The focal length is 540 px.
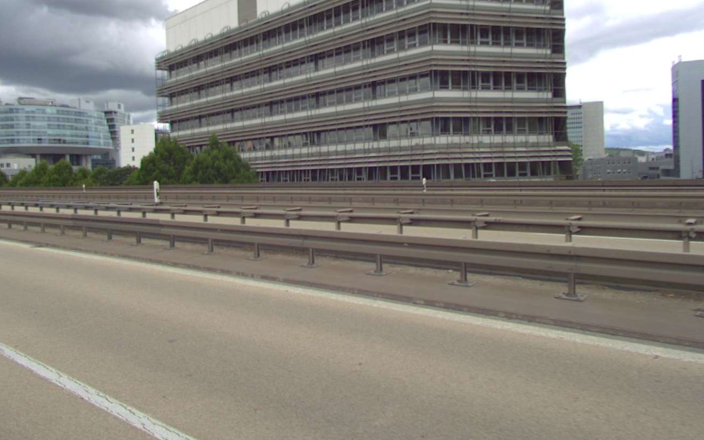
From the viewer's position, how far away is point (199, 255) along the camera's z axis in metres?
10.4

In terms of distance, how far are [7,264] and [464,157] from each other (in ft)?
146

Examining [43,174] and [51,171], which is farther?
[43,174]

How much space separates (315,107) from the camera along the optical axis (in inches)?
2419

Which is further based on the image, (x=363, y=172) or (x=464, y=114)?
(x=363, y=172)

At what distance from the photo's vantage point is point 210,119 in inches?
2967

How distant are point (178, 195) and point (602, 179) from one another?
24.9 meters

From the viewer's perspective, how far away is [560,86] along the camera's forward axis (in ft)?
227

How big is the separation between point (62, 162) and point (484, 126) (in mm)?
54529

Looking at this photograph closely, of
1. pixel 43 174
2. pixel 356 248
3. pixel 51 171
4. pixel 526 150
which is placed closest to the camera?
pixel 356 248

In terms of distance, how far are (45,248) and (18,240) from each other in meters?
2.06

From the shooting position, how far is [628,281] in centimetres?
675

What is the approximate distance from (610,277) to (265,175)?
63.9m

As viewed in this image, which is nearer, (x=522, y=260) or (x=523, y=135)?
(x=522, y=260)

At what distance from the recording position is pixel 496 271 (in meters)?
7.76

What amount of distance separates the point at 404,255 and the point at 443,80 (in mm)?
55015

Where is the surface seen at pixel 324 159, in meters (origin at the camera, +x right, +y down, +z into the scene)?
(-3.03, -6.51, 58.78)

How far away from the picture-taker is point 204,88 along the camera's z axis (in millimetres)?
76686

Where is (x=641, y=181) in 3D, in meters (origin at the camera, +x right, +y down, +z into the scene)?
(10.05, -1.36, 19.91)

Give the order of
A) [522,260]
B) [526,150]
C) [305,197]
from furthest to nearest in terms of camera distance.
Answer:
[526,150], [305,197], [522,260]

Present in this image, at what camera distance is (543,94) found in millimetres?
55219

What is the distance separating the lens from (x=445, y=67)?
1963 inches

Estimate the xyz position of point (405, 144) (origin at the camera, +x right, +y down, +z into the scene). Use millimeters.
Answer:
(5227, -7248, 53375)
